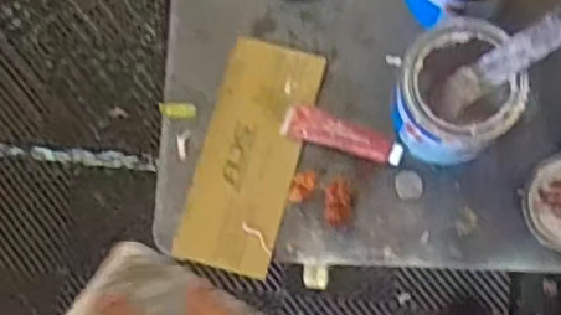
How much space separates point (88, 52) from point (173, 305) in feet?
3.807

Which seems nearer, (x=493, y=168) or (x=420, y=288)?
(x=493, y=168)

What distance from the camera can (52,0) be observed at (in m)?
1.478

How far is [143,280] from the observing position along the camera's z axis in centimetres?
35.6

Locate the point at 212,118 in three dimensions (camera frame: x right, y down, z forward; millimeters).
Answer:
(-67, -39, 751)

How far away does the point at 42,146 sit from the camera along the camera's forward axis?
1.441m

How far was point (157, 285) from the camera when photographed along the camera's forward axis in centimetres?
35.4

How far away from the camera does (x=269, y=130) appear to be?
743 mm

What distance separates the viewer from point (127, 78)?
1.439m

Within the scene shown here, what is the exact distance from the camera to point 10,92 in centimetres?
145.6

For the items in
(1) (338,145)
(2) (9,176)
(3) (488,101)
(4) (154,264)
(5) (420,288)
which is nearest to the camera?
(4) (154,264)

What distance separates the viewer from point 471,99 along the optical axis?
2.145 ft

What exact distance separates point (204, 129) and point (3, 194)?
2.734ft

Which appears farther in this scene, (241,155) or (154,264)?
(241,155)

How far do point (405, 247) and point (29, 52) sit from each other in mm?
995

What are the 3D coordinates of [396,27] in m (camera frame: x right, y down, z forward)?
(0.119, -0.132, 0.757)

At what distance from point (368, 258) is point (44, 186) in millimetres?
891

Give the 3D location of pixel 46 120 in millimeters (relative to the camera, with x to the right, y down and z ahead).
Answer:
(-441, -68, 1441)

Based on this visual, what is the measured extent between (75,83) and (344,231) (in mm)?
865

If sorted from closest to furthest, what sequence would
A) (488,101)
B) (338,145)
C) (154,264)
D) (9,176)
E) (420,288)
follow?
(154,264) < (488,101) < (338,145) < (420,288) < (9,176)

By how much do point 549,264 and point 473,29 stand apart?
0.257 meters

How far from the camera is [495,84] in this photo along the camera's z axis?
635 mm
